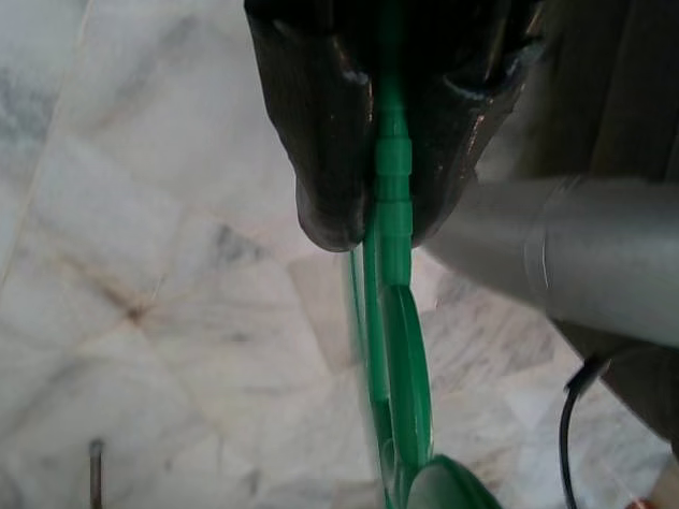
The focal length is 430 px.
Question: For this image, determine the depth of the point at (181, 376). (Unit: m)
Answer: 0.920 metres.

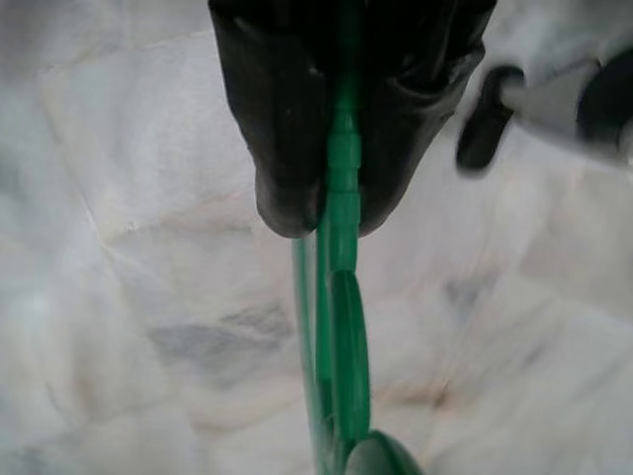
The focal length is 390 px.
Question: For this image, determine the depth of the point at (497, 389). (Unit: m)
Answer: 0.826 metres.

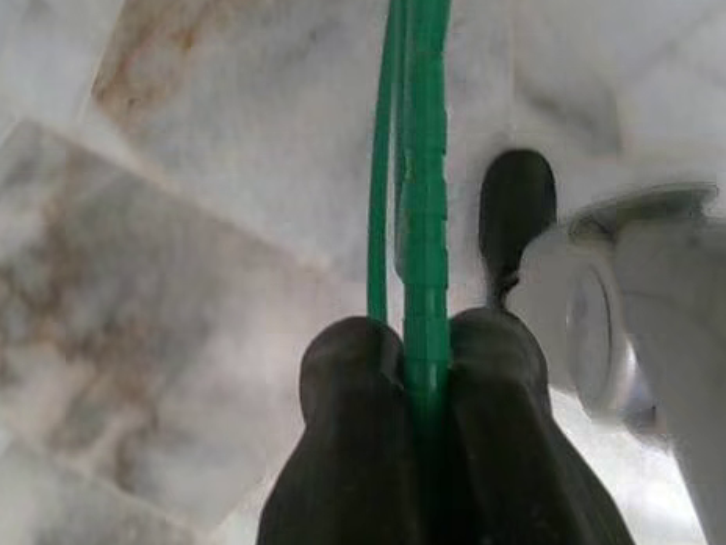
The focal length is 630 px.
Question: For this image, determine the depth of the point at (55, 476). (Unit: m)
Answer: 0.685 metres.

